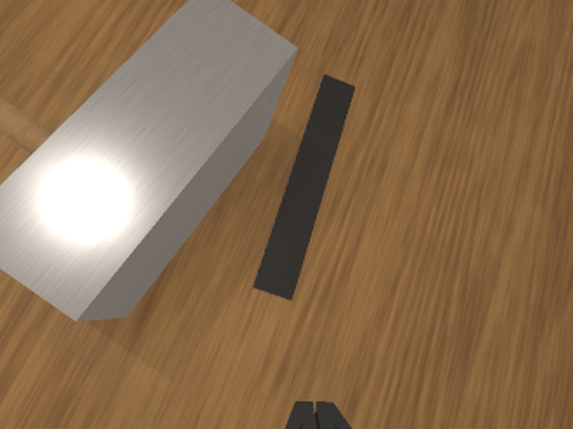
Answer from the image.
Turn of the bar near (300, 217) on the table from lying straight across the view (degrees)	72 deg
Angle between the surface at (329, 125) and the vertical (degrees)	90 deg
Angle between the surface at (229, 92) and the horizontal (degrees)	0 deg
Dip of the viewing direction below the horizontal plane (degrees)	73 deg
